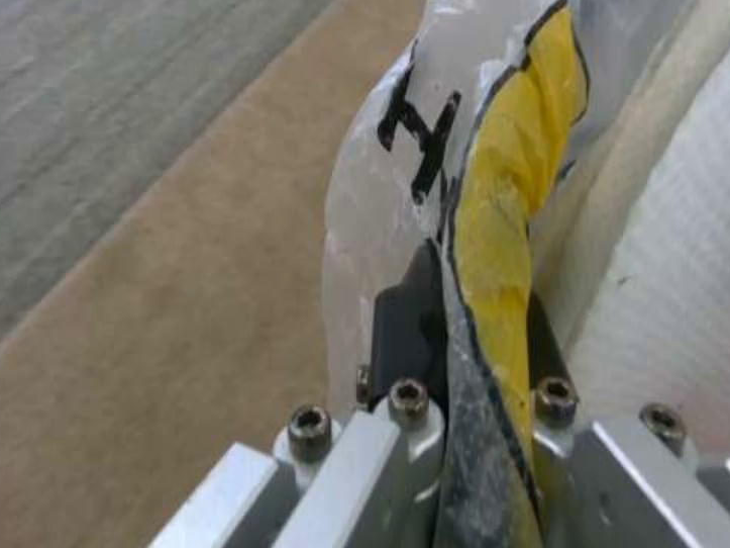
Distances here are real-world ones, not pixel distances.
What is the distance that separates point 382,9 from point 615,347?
0.748 metres

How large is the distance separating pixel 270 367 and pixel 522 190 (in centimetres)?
39.2

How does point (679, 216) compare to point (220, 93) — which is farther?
point (220, 93)

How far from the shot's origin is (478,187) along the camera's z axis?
106mm

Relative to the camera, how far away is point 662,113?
128 millimetres

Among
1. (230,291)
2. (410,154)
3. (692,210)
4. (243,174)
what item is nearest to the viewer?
(692,210)

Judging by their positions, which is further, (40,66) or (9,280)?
(40,66)

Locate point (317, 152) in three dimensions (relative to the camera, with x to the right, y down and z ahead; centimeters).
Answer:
(-5.6, -11.3, 61.7)

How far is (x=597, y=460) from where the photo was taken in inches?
3.28

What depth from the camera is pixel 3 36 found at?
62.2 centimetres

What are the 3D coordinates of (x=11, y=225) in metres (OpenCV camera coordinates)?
(-0.339, -0.035, 0.504)

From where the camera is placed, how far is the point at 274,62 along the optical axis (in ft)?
2.249

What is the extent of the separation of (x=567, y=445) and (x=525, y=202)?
0.042 metres

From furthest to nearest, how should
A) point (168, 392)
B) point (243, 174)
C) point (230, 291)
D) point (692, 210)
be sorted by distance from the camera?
1. point (243, 174)
2. point (230, 291)
3. point (168, 392)
4. point (692, 210)

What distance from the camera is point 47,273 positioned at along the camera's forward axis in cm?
48.5

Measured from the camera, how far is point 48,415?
424 mm

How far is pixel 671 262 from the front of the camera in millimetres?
129

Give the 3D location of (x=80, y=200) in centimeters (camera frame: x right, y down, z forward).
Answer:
(-29.0, -5.6, 53.0)

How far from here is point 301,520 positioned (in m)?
0.072

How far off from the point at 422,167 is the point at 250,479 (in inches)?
3.59

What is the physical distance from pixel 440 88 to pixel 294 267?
39.7cm

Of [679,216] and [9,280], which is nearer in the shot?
[679,216]

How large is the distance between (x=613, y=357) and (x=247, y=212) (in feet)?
1.536
